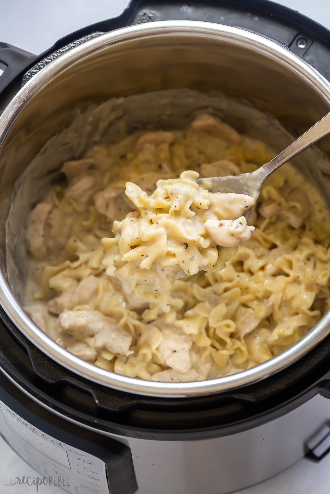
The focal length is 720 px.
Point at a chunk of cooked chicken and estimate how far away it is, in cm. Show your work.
Location: (96, 329)
Edge pixels: (60, 313), (130, 344)
Size in the image = sqrt((130 - 60)**2 + (344 - 313)**2) = 77 px
Real size ~ 4.9 cm
Distance = focal length * real size / size in the image = 720 * 4.9 / 77 = 45.8 cm
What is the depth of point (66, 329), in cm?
46.1
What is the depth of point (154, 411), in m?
0.377
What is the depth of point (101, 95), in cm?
49.0
